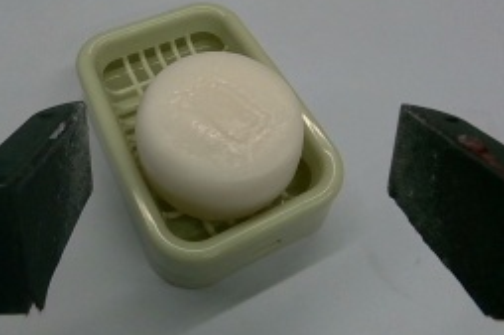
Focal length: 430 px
the round white soap bar range from camera: 16cm
width (the round white soap bar): 6cm
